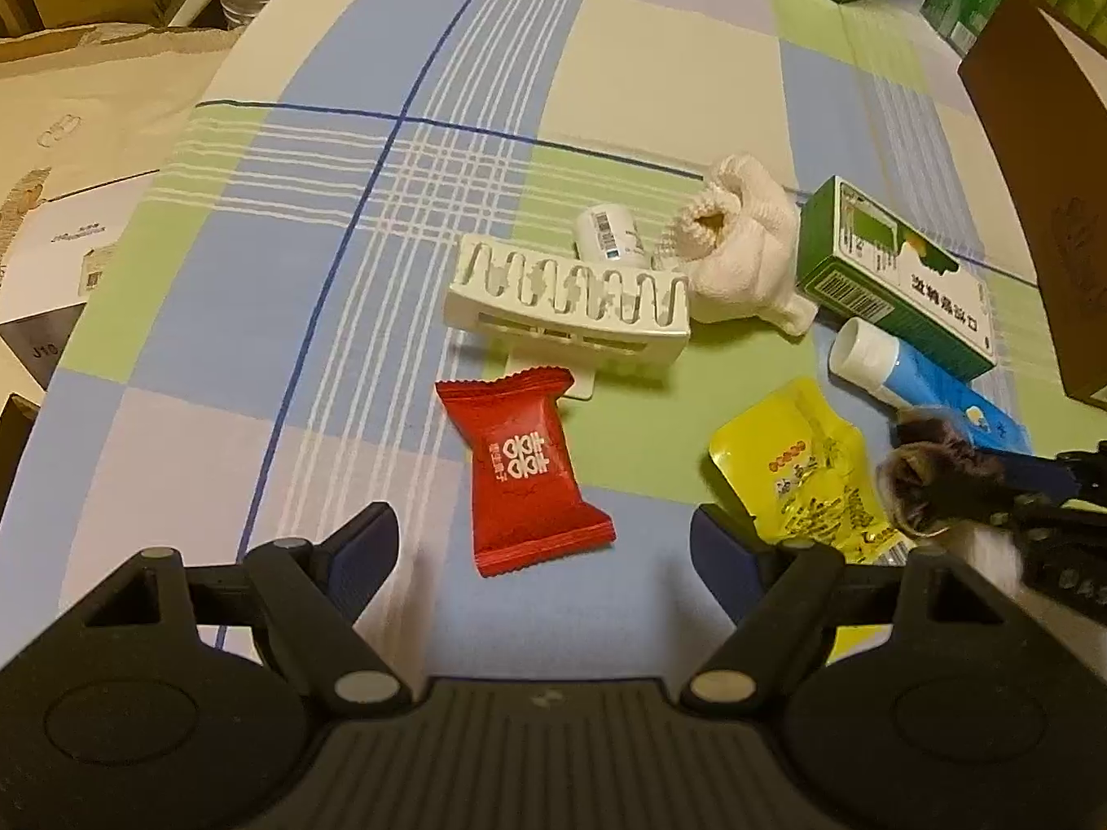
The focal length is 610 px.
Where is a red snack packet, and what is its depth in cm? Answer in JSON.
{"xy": [532, 513], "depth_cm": 19.6}
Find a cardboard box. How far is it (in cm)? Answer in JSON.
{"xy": [863, 263], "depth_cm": 23.6}
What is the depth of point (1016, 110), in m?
0.342
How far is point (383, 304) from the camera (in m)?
0.245
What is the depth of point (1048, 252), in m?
0.309
